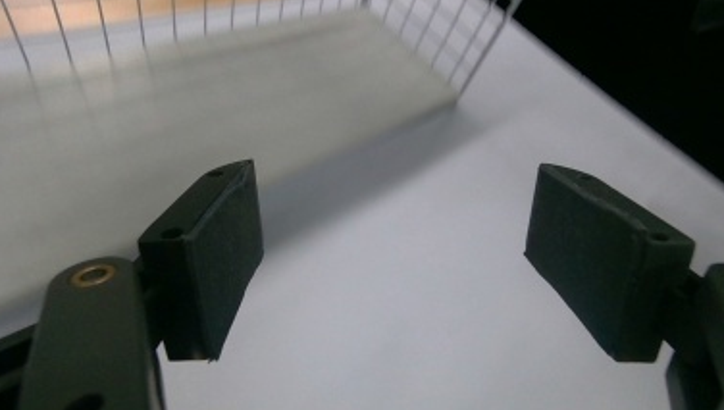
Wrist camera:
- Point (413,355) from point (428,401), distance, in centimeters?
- 3 centimeters.
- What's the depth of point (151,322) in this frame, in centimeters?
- 7 centimeters.
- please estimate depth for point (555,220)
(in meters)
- 0.10 meters.
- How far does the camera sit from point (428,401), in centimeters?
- 25 centimeters.
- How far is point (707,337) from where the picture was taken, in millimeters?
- 62 millimeters.
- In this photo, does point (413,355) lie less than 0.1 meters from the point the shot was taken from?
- No.
